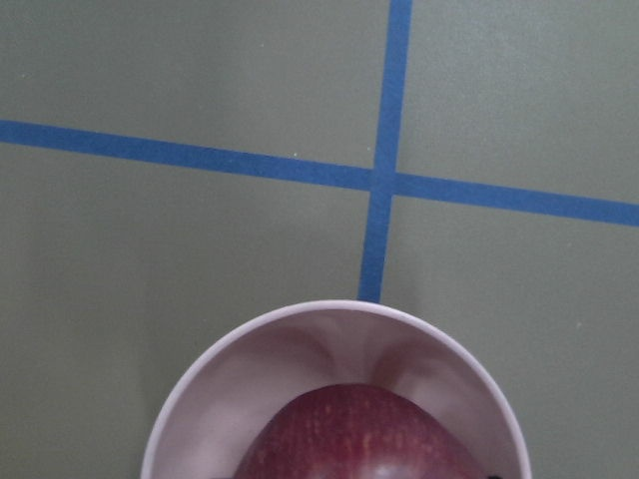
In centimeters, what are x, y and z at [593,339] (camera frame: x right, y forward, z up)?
(12.0, 20.2, -4.3)

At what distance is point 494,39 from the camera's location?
8.12 inches

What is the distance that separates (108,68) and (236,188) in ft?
0.253

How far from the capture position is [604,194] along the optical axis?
0.204 meters

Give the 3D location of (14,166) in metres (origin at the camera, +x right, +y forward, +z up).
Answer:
(-0.132, 0.199, 0.033)

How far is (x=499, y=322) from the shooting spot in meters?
0.202

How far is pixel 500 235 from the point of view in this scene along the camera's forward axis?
0.203 meters

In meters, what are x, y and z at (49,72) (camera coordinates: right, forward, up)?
(-0.118, 0.202, 0.074)

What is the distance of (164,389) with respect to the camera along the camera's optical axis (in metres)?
0.196

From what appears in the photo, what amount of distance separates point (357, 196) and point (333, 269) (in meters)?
0.034

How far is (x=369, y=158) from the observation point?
20.3 cm

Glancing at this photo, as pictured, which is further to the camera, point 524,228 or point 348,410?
point 524,228

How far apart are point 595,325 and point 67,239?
232 millimetres

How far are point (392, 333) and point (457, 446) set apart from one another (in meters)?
0.041

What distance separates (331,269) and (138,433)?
0.107m

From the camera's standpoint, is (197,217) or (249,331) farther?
(197,217)

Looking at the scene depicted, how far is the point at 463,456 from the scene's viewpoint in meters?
0.148

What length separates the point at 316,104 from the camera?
0.669 feet

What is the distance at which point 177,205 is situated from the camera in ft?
0.658

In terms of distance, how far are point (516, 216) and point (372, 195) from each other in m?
0.064
